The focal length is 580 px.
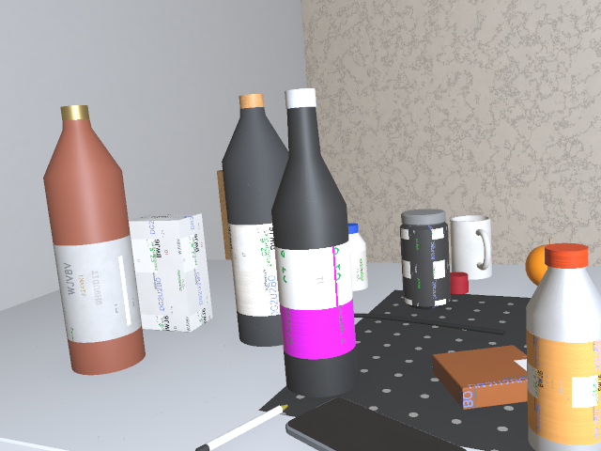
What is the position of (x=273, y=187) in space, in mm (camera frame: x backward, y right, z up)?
(-695, -32, 46)

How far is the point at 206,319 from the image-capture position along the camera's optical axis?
0.835 meters

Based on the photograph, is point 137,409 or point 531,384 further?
point 137,409

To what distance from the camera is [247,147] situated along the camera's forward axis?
0.691 meters

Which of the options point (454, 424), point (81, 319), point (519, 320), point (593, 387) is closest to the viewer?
point (593, 387)

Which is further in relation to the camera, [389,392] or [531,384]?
[389,392]

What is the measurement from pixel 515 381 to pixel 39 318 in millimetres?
733

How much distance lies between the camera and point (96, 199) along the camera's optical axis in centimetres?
65.0

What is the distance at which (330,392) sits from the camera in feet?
1.879

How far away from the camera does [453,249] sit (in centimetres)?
96.7

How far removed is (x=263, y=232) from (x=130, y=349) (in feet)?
0.697

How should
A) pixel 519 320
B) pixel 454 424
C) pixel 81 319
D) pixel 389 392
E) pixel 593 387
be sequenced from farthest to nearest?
1. pixel 519 320
2. pixel 81 319
3. pixel 389 392
4. pixel 454 424
5. pixel 593 387

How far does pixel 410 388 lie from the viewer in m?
0.577

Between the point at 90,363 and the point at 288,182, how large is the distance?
12.99 inches

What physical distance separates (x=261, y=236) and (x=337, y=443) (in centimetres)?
29.3

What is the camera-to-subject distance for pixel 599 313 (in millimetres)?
418

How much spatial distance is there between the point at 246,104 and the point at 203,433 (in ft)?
1.254

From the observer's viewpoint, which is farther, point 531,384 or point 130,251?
point 130,251

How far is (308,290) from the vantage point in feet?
1.824

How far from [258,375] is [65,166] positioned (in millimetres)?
316

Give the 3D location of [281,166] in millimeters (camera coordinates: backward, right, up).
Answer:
(-699, -23, 71)

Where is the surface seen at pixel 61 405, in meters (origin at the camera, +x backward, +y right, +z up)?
(-0.602, -0.250, -0.188)

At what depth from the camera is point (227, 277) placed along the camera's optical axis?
1095 mm
